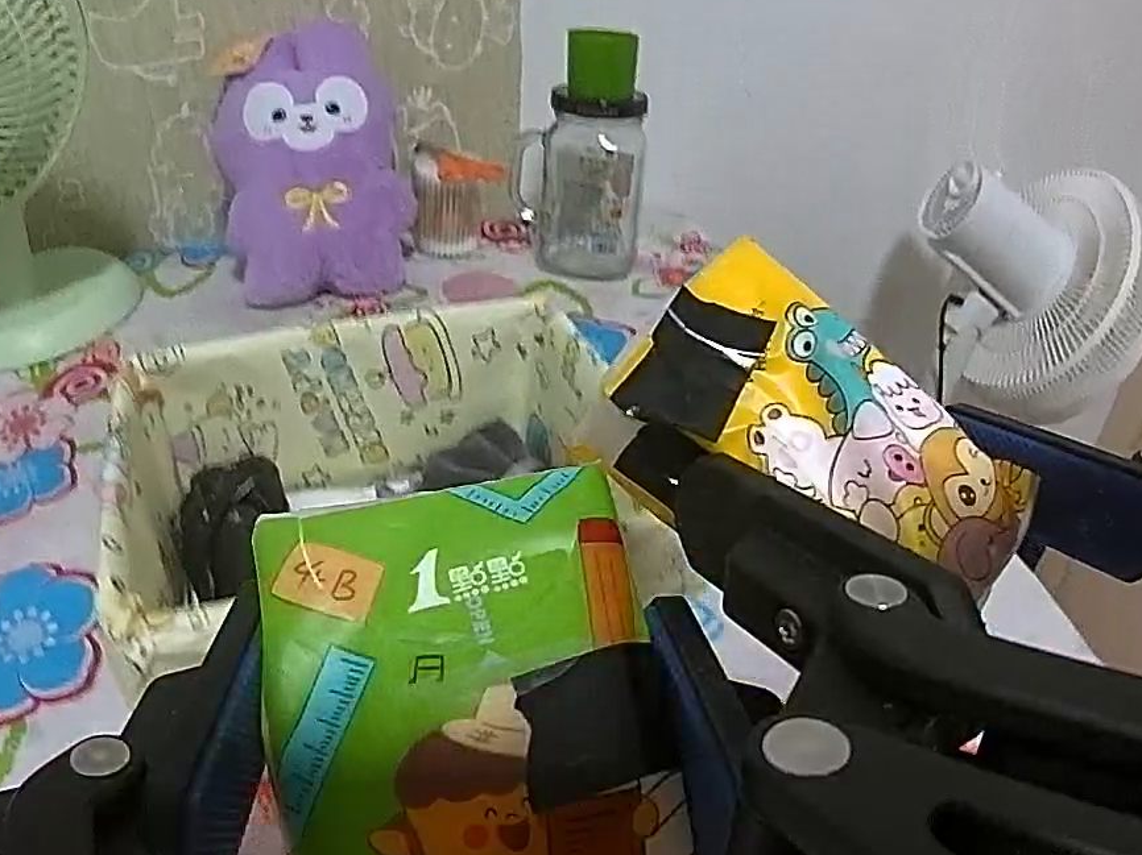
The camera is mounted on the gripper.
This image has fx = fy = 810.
(1) If paint floods the photo upward from the bottom, does the green lid stay clear of it longer than the purple plush toy?
Options: yes | no
Solution: yes
(2) Cropping slivers off the image's upper edge, which object is lost sooner, the green lid or the purple plush toy?
Options: the purple plush toy | the green lid
Solution: the green lid
(3) Were the wrist camera rolled upside down about its lens axis, would the purple plush toy show up to the right or left of the green lid?
Options: left | right
Solution: right
(4) Suppose a robot labels objects in order along a horizontal pass, and the purple plush toy gets a later label than the green lid. Did it start at the right or left?
Options: right | left
Solution: right
